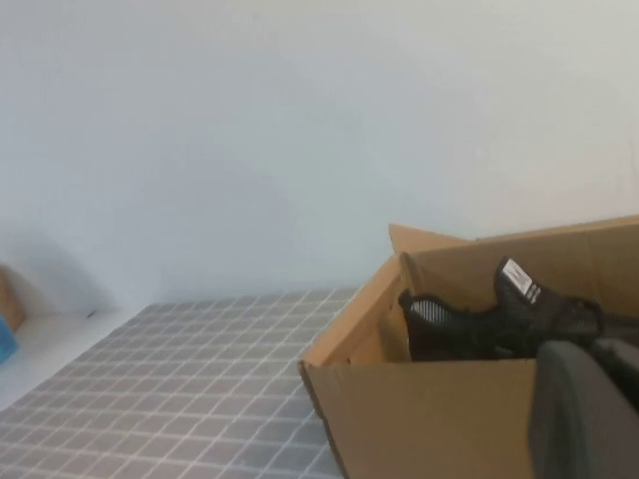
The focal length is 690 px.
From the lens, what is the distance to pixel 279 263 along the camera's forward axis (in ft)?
3.365

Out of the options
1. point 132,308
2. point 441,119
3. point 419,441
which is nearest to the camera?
point 419,441

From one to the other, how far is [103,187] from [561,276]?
2.435 ft

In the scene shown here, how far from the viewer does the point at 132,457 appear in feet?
2.388

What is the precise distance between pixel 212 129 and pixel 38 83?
1.008 ft

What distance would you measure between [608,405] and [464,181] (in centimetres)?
77.0

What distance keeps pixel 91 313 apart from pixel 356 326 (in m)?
0.793

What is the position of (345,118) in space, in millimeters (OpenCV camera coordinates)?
(33, -151, 867)

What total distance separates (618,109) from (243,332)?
1.772 feet

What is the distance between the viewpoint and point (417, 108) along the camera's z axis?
82.2 cm

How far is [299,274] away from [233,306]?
12.5 centimetres

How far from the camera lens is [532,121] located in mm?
774

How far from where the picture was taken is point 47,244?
4.010 feet

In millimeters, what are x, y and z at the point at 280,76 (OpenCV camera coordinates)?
(-49, -205, 878)

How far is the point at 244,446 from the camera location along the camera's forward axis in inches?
26.73

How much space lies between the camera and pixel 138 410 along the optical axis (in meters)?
0.829

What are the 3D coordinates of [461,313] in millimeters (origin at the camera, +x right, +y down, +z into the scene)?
(126, 66, 618)

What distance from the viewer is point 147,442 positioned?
748 mm

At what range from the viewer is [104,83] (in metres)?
1.007

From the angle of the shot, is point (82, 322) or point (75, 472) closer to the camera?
point (75, 472)

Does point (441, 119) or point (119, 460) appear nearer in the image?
point (119, 460)

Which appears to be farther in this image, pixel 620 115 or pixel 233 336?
pixel 233 336

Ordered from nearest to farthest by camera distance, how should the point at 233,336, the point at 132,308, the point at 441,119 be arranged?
the point at 441,119
the point at 233,336
the point at 132,308
